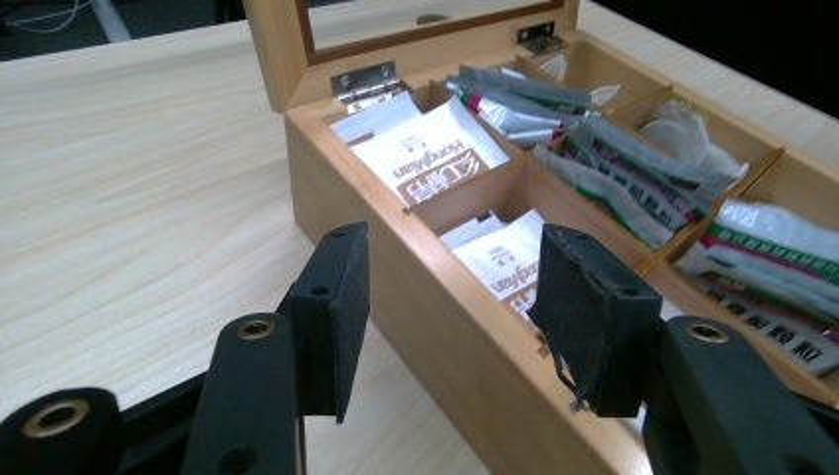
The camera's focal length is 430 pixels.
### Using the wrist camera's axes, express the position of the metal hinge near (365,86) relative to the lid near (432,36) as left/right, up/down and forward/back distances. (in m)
left by 0.034 / down by 0.033 / back by 0.018

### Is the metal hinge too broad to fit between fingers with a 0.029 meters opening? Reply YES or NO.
NO

